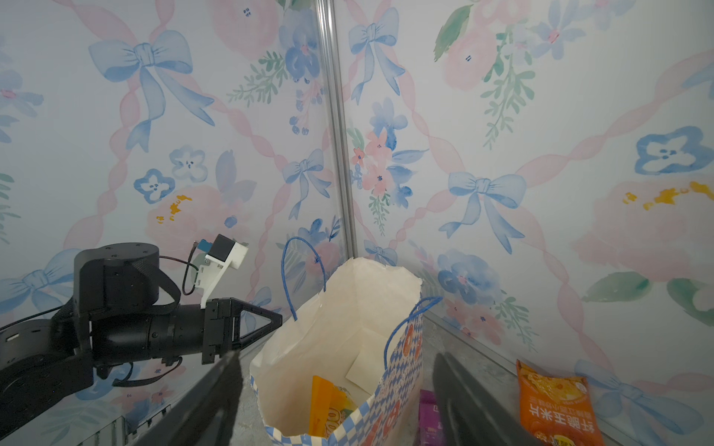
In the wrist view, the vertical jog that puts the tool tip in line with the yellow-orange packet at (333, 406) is 0.374 m down.
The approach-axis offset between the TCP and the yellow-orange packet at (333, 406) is 0.195 m.
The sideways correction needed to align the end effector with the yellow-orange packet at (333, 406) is 0.016 m left.
